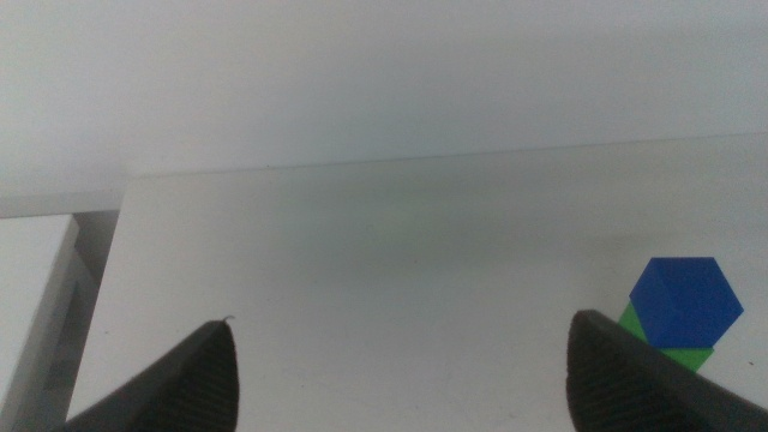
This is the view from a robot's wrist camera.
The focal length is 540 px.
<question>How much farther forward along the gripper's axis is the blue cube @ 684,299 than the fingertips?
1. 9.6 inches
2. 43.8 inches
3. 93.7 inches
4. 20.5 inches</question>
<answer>1. 9.6 inches</answer>
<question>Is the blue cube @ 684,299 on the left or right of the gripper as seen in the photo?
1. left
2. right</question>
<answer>2. right</answer>
